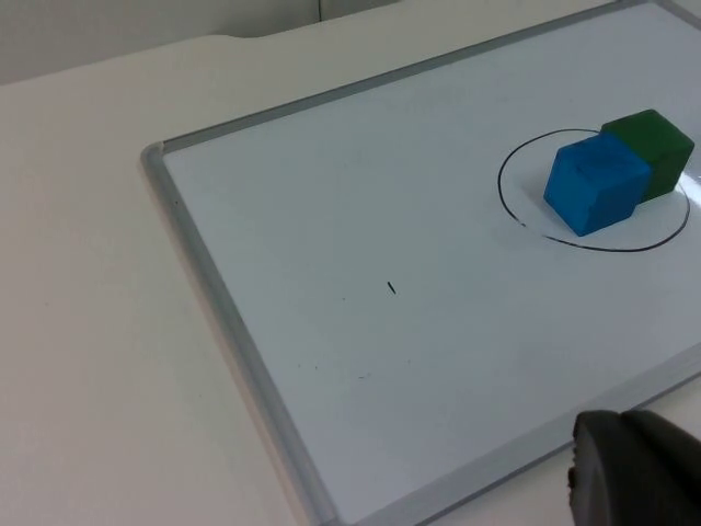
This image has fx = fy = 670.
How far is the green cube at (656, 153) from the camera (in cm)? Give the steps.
Actual size ≈ 6.4 cm
Endpoints: (634, 114), (675, 185)
Size in the image = √((675 − 634)² + (185 − 114)²) = 82 px
Distance = focal length × actual size ÷ size in the image = 670 × 6.4 ÷ 82 = 52.3 cm
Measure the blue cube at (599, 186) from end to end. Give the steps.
Actual size ≈ 7.7 cm
Endpoints: (561, 148), (629, 216)
Size in the image = √((629 − 561)² + (216 − 148)²) = 96 px
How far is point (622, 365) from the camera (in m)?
0.44
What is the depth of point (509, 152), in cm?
58.2
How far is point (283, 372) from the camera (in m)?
0.44
